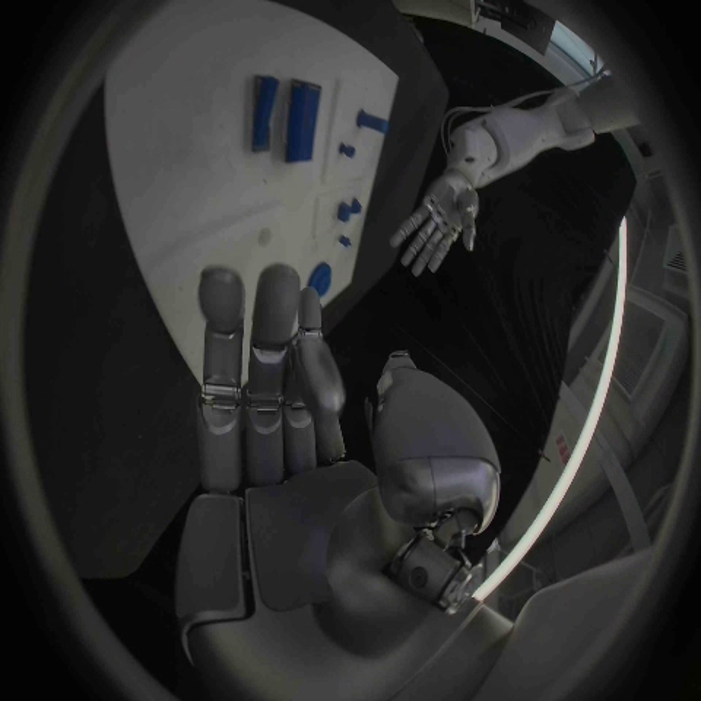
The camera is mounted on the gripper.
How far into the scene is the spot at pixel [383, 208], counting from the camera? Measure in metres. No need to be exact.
0.43
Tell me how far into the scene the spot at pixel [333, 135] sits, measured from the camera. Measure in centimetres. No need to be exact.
19
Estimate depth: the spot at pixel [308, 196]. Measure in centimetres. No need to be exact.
22
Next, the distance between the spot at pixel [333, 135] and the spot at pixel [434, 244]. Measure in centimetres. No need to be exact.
24
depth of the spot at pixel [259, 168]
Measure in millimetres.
148
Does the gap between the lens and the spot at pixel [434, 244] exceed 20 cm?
Yes.
